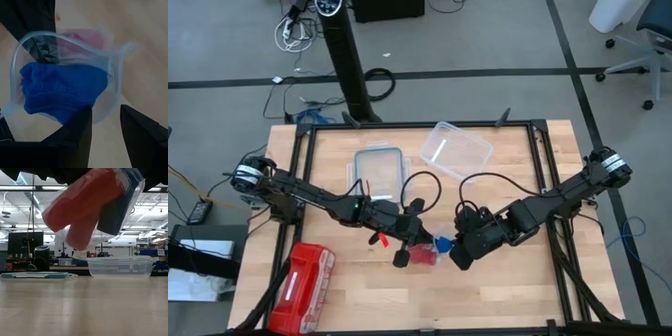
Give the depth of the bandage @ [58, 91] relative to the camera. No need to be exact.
The distance between the lens and the bandage @ [58, 91] is 11 cm.
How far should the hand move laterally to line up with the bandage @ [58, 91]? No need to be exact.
In the left-right direction, the bandage @ [58, 91] is displaced from the claw by 3 cm left.
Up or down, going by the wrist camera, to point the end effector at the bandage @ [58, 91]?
To point straight at the bandage @ [58, 91], the robot's hand shifts in its camera picture up.
